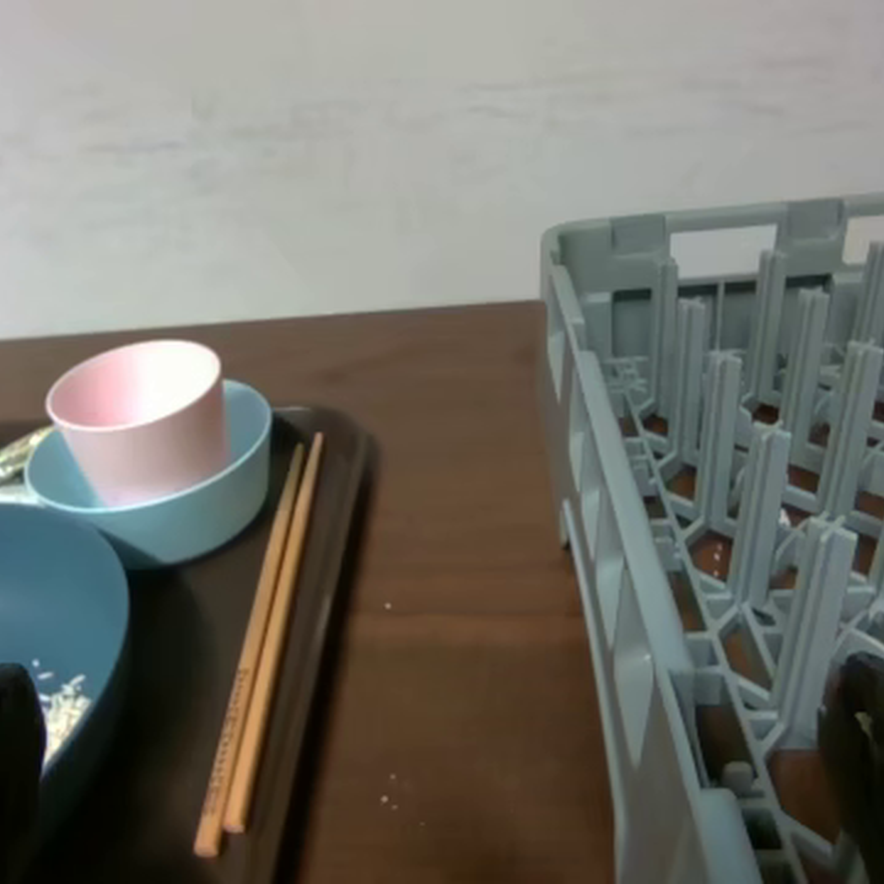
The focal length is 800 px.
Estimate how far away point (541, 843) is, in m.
0.252
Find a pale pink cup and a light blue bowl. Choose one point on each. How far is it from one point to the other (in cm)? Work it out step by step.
Pale pink cup: at (168, 428), depth ≈ 33.6 cm
Light blue bowl: at (163, 531), depth ≈ 36.1 cm
Gap in the image plane ≈ 4.8 cm
Depth gap = 36.1 − 33.6 = 2.5 cm
Total distance = √(gap in the image plane² + depth gap²) = √(4.8² + 2.5²) = 5.4 cm
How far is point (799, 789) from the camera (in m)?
0.253
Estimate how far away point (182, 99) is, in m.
0.555
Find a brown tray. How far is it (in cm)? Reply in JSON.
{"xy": [124, 836], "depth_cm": 26.4}
